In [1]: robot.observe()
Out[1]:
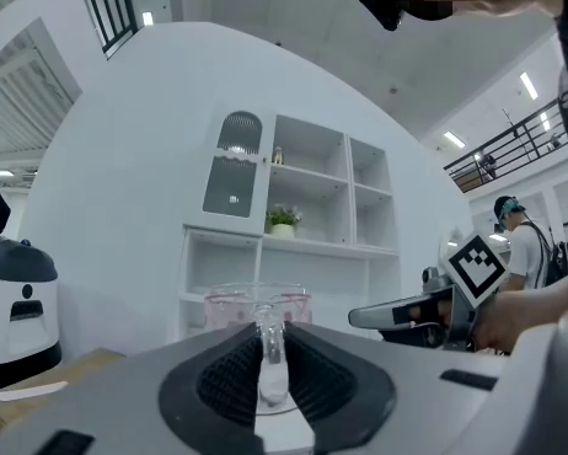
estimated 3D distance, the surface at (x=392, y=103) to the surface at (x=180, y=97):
533.6cm.
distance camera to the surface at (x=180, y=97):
99.4cm.
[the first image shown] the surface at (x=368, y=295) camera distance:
102.7cm.
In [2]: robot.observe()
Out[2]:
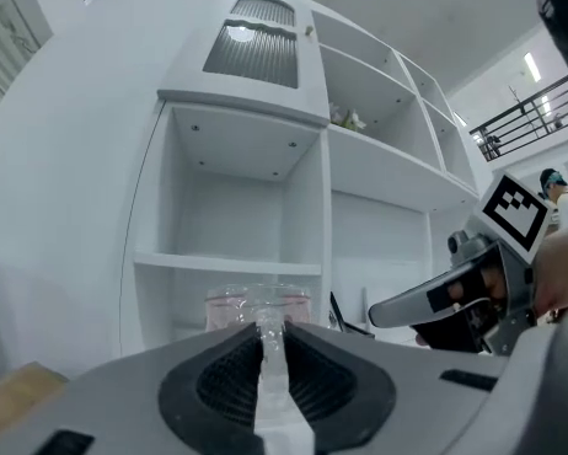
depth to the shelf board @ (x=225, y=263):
22.3cm.
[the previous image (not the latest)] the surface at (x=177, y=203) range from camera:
84.2cm.
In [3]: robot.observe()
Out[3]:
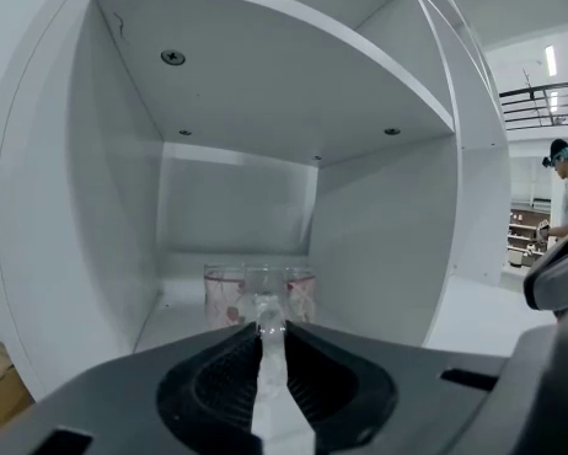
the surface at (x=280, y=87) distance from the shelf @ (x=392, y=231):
17.7cm.
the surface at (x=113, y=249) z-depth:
9.6cm.
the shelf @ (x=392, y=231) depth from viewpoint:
19.1cm.
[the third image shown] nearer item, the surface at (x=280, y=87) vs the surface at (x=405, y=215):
The surface at (x=280, y=87).
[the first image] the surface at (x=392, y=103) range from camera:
408.9cm.
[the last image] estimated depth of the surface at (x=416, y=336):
15.0cm.
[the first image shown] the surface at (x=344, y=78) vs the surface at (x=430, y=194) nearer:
The surface at (x=430, y=194).
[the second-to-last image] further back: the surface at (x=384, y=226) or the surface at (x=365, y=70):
The surface at (x=384, y=226).
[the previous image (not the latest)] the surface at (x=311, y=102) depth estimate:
29.6cm.
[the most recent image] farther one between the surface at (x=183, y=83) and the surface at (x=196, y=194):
The surface at (x=196, y=194).
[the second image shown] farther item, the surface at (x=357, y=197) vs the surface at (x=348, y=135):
The surface at (x=357, y=197).
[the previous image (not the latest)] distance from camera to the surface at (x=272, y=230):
49.7cm.
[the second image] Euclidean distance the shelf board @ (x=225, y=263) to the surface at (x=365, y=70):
65.0cm.
